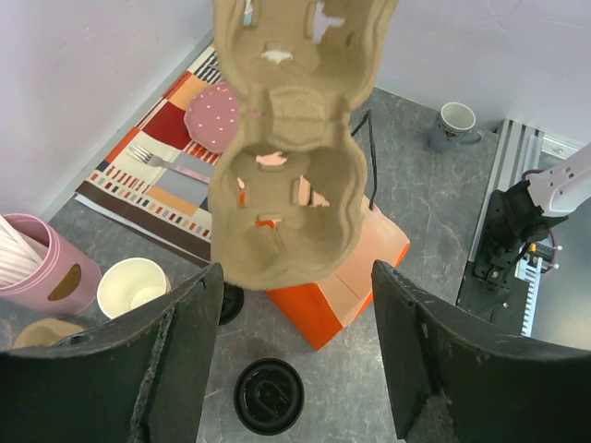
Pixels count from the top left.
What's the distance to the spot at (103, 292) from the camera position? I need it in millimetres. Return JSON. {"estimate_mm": 472}
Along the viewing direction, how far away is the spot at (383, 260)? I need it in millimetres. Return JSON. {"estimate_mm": 352}
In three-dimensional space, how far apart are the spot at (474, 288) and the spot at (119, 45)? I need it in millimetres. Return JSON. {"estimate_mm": 782}
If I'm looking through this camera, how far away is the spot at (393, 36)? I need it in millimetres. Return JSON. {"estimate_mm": 764}
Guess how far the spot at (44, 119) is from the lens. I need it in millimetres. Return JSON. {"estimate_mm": 589}
